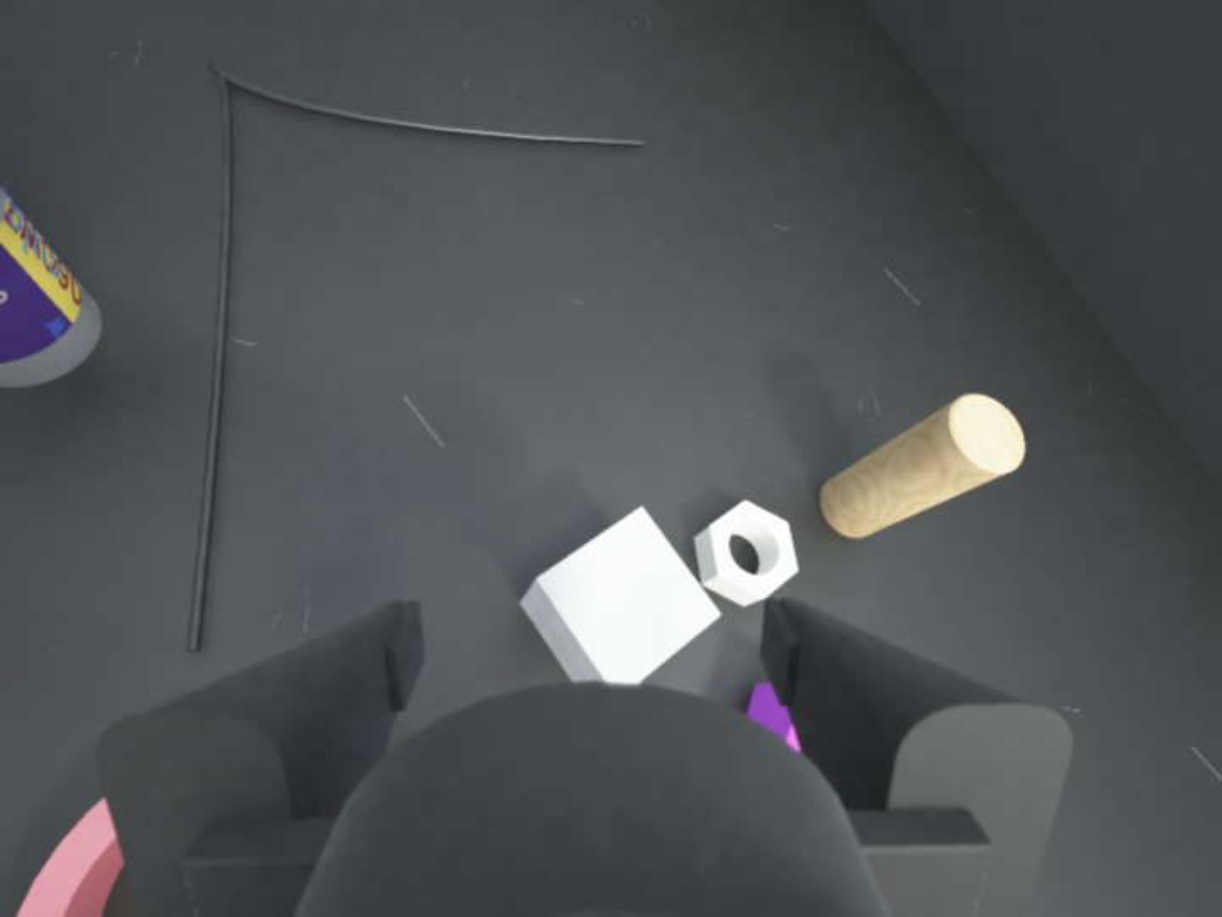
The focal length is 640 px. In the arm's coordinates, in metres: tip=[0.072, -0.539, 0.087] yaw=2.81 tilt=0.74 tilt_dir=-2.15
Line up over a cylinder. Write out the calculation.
Cylinder: at (924, 466)
Spot straight below the gripper: (529, 668)
Offset right in the picture ~ 0.123 m
Offset up in the picture ~ 0.061 m
Picture right, in the arm's axes = (cos(yaw), sin(yaw)) = (cos(2.81), sin(2.81)) = (-0.946, 0.326)
Picture up, in the arm's axes = (-sin(yaw), cos(yaw)) = (-0.326, -0.946)
Move = offset right * picture right + offset up * picture up = 0.123 * (-0.946, 0.326) + 0.061 * (-0.326, -0.946) = (-0.136, -0.018) m
New position = tip + move = (0.072, -0.539) + (-0.136, -0.018) = (-0.064, -0.557) m
Length of the move = sqrt((-0.136)**2 + (-0.018)**2) = 0.137 m
Already lined up (within 0.02 m)? 0.137 >= 0.02, so no
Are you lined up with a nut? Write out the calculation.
Nut: at (766, 545)
Spot straight below the gripper: (529, 668)
Offset right in the picture ~ 0.090 m
Offset up in the picture ~ 0.046 m
Picture right, in the arm's axes = (cos(yaw), sin(yaw)) = (cos(2.81), sin(2.81)) = (-0.946, 0.326)
Picture up, in the arm's axes = (-sin(yaw), cos(yaw)) = (-0.326, -0.946)
Move = offset right * picture right + offset up * picture up = 0.090 * (-0.946, 0.326) + 0.046 * (-0.326, -0.946) = (-0.100, -0.014) m
New position = tip + move = (0.072, -0.539) + (-0.100, -0.014) = (-0.028, -0.553) m
Length of the move = sqrt((-0.100)**2 + (-0.014)**2) = 0.101 m
Lined up (within 0.02 m)? 0.101 >= 0.02, so no
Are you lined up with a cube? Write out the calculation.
Cube: at (618, 605)
Spot straight below the gripper: (529, 668)
Offset right in the picture ~ 0.021 m
Offset up in the picture ~ 0.016 m
Picture right, in the arm's axes = (cos(yaw), sin(yaw)) = (cos(2.81), sin(2.81)) = (-0.946, 0.326)
Picture up, in the arm's axes = (-sin(yaw), cos(yaw)) = (-0.326, -0.946)
Move = offset right * picture right + offset up * picture up = 0.021 * (-0.946, 0.326) + 0.016 * (-0.326, -0.946) = (-0.025, -0.008) m
New position = tip + move = (0.072, -0.539) + (-0.025, -0.008) = (0.047, -0.547) m
Length of the move = sqrt((-0.025)**2 + (-0.008)**2) = 0.026 m
Lined up (within 0.02 m)? 0.026 >= 0.02, so no
